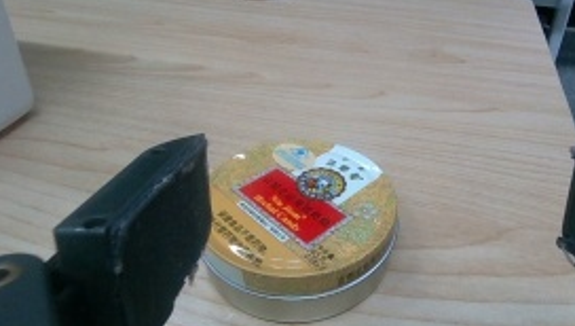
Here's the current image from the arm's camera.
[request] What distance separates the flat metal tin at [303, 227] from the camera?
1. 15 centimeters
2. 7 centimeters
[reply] 1
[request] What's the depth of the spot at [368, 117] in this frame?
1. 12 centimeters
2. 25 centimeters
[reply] 2
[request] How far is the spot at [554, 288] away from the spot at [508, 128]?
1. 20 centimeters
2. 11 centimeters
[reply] 2
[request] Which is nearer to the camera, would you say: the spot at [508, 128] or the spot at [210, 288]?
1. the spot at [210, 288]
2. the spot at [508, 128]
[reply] 1
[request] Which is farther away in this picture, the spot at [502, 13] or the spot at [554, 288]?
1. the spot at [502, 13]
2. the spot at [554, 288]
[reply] 1
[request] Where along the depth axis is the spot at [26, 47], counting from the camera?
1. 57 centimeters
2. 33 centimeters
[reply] 2
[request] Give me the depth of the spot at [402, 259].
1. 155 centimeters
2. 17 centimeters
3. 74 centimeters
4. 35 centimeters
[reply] 2
